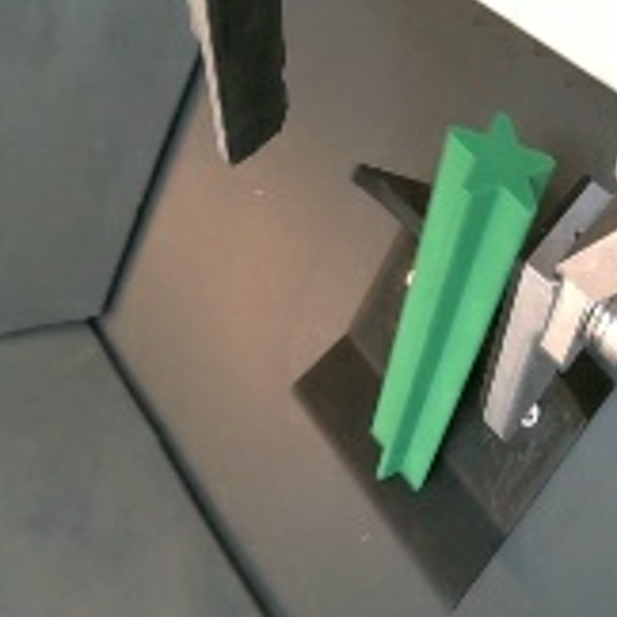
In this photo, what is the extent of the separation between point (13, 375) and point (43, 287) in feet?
0.184

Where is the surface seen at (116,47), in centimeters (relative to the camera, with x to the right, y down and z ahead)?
(-12.1, -12.4, 39.1)

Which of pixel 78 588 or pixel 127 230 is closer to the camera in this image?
pixel 78 588

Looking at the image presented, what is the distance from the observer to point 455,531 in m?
0.288

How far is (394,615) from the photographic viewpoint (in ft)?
1.093

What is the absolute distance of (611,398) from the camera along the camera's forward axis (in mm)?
265

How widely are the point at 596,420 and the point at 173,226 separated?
0.286 metres

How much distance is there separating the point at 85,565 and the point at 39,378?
11.9cm

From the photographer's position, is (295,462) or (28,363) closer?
(295,462)

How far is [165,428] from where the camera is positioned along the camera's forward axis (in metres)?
0.435

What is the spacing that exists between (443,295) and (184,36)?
9.91 inches

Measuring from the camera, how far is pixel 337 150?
1.130ft

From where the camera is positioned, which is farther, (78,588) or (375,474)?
(78,588)

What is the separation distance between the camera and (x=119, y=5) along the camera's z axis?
0.382 metres

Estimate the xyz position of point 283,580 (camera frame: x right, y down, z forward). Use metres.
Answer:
(-0.016, 0.133, 0.378)

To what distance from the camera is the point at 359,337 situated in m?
0.332

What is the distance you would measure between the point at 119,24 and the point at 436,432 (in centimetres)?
27.6

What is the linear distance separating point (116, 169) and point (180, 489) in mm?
172

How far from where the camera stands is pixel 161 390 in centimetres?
43.5

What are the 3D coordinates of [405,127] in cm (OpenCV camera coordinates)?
(5.2, -7.2, 32.0)

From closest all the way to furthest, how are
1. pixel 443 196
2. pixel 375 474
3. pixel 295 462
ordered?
pixel 443 196
pixel 375 474
pixel 295 462

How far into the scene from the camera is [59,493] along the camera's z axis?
0.417m

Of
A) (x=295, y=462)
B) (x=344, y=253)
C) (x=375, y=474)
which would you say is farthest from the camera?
(x=295, y=462)
